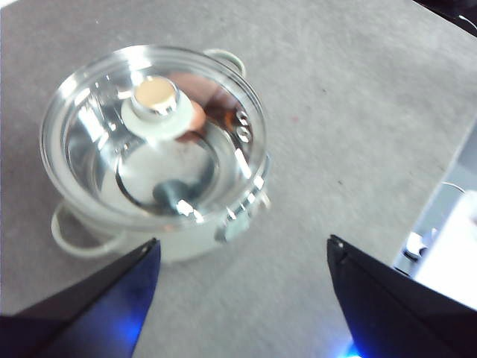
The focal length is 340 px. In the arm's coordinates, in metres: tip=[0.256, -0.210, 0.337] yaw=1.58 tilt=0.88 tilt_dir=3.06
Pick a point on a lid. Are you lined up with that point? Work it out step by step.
Lid: at (153, 130)
Spot straight below the gripper: (219, 332)
Error right in the picture ≈ -0.074 m
Error up in the picture ≈ 0.165 m
Picture right, in the arm's axes = (cos(yaw), sin(yaw)) = (cos(1.58), sin(1.58)) = (-0.009, 1.000)
Picture up, in the arm's axes = (-sin(yaw), cos(yaw)) = (-1.000, -0.009)
Move = error right × picture right + error up × picture up = -0.074 × (-0.009, 1.000) + 0.165 × (-1.000, -0.009) = (-0.164, -0.075) m
New position = tip + move = (0.256, -0.210) + (-0.164, -0.075) = (0.092, -0.285) m
Length of the move = √((-0.164)² + (-0.075)²) = 0.180 m
Lined up (within 0.02 m)? 0.180 ≥ 0.02, so no
